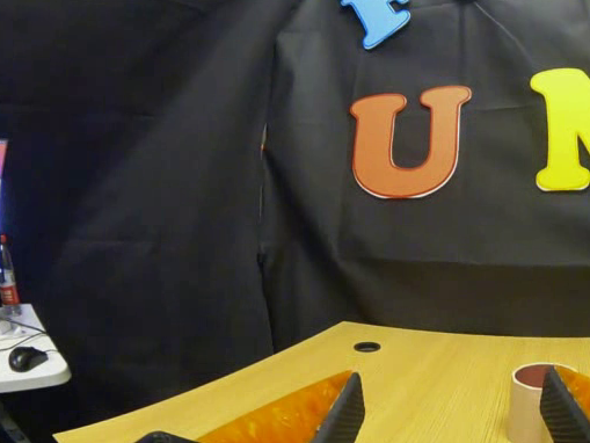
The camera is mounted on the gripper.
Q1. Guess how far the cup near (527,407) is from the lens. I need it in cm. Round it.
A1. 26 centimetres.

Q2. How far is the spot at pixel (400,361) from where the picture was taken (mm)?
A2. 568 millimetres.

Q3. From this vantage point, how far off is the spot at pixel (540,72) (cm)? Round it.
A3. 59 centimetres.

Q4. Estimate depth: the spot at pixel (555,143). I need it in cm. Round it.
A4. 57 centimetres.

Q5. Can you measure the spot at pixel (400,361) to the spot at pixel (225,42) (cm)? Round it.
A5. 94 centimetres.

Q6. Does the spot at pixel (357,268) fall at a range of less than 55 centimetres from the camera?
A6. Nope.

